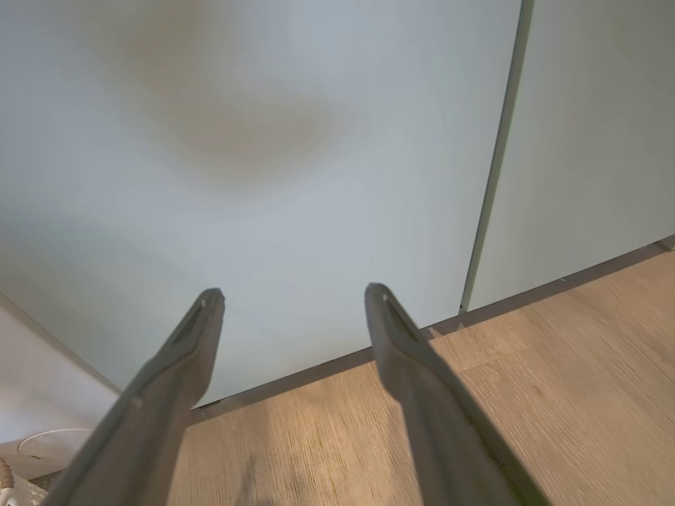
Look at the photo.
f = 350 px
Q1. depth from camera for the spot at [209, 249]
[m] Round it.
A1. 0.27 meters.

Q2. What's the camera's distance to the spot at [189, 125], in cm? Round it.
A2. 20 centimeters.

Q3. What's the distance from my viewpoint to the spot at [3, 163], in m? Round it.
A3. It's about 0.17 meters away.

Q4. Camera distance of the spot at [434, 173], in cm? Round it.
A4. Depth: 30 centimeters.

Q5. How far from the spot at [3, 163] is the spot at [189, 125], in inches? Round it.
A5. That's roughly 4 inches.

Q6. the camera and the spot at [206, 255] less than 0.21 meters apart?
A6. No

